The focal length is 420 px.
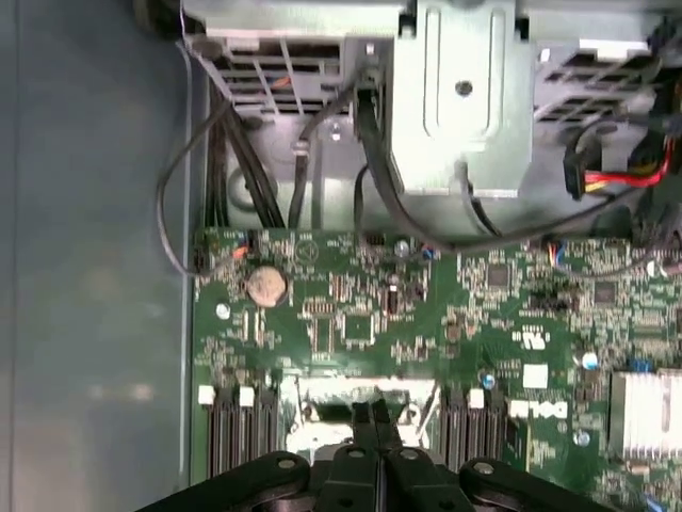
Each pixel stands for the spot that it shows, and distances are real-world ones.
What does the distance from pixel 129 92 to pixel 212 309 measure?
0.370ft

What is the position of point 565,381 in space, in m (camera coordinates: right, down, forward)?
(0.122, 0.063, 0.227)

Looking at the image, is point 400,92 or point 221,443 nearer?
point 400,92

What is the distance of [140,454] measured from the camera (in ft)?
0.572

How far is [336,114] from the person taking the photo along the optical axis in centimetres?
23.0

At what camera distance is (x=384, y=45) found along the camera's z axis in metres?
0.149

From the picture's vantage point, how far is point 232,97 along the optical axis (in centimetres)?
20.4

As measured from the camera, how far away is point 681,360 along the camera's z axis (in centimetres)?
22.6

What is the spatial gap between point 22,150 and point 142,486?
14.2 centimetres

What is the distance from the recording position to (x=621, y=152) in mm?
237

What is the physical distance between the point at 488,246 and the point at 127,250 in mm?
167

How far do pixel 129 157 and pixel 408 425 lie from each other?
0.184 m

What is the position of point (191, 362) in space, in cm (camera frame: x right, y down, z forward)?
(-8.0, 5.3, 22.7)

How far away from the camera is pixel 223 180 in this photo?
0.239m

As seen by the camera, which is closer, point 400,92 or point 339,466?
point 339,466

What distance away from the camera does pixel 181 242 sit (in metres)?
0.213

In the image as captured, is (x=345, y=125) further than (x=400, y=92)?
Yes

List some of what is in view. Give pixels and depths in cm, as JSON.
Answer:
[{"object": "cpu cover", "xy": [314, 411], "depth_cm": 22.6}, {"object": "coin battery", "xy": [266, 285], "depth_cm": 22.0}]
